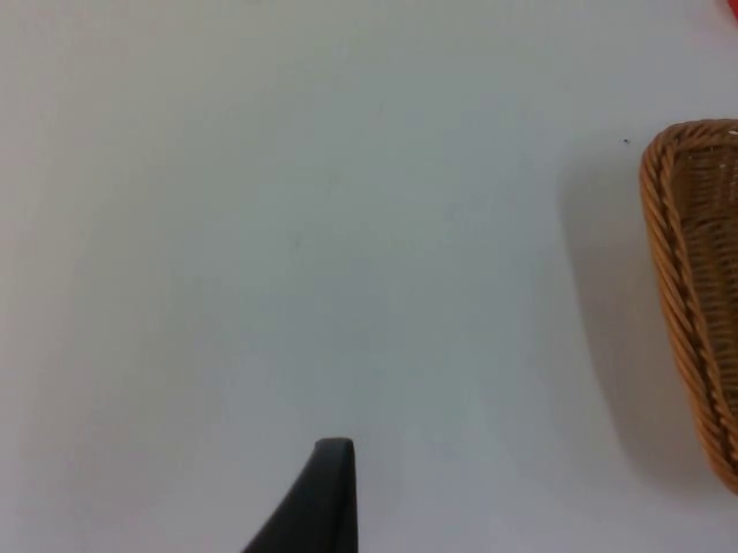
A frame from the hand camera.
Q1. From the camera's point of view, is pixel (x=31, y=467) or pixel (x=302, y=137) farther away?
A) pixel (x=302, y=137)
B) pixel (x=31, y=467)
A1. A)

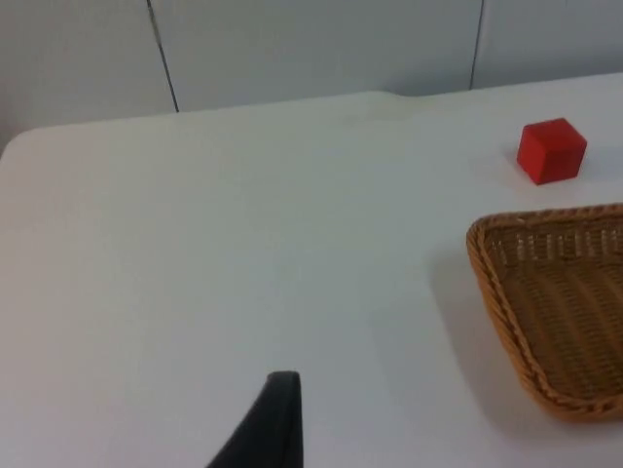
Q2. From the camera's point of view, is pixel (x=527, y=400) or pixel (x=448, y=58) farther away?
A) pixel (x=448, y=58)
B) pixel (x=527, y=400)
A2. A)

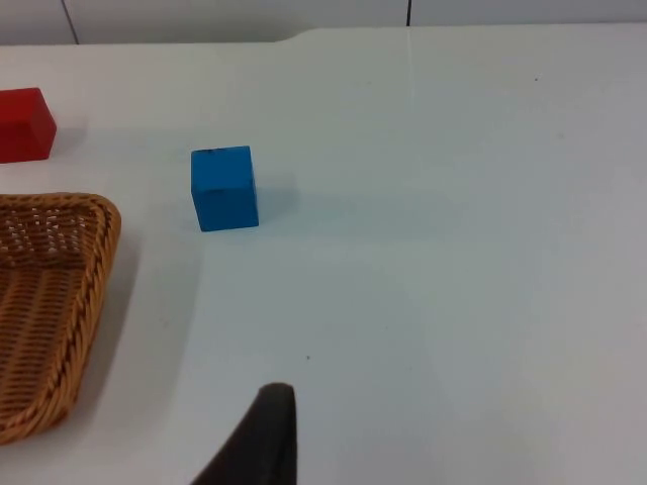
Q3. From the camera's point of view, is pixel (x=400, y=59) or pixel (x=455, y=264) farther away?
A) pixel (x=455, y=264)
B) pixel (x=400, y=59)
A3. B)

